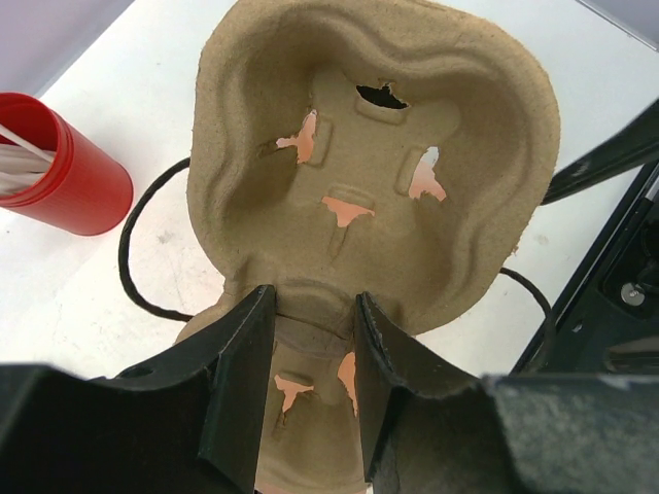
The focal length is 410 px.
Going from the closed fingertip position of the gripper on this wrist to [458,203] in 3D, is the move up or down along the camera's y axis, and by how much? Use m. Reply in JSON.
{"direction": "up", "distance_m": 0.033}

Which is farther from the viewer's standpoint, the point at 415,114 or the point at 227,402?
the point at 415,114

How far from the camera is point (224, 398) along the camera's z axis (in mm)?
82

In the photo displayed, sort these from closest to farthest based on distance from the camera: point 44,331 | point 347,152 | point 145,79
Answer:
point 347,152, point 44,331, point 145,79

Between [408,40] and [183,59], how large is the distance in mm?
538

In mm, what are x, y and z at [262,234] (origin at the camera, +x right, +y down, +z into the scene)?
(-25, -7, 155)

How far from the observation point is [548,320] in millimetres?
498

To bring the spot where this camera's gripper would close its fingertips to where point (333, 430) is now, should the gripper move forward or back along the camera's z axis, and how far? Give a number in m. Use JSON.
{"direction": "forward", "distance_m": 0.052}

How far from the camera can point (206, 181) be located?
0.131 m

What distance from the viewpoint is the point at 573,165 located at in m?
0.159

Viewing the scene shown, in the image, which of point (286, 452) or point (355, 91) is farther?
point (286, 452)

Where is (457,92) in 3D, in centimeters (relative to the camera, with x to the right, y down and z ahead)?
(3.9, -4.7, 12.0)

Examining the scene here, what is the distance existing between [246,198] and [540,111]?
0.095m

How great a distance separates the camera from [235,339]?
0.310 feet

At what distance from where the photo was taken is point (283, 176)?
0.521 feet

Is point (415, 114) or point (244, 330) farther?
point (415, 114)

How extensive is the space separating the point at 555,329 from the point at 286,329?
0.458m

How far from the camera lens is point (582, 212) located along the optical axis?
523 mm

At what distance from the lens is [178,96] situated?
0.539 metres

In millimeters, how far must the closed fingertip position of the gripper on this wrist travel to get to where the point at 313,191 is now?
46

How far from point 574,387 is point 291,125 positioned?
0.132m

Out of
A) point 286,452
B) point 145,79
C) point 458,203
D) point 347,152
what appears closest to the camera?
point 458,203

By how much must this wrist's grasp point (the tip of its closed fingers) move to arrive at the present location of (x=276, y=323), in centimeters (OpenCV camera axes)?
(-1.5, 1.1, 0.7)

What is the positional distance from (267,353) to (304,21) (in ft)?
0.323

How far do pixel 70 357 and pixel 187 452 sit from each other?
0.515 metres

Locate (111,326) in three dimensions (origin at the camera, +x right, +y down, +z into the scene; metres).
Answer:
(-0.261, 0.091, 0.487)

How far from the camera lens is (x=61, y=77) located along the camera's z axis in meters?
0.542
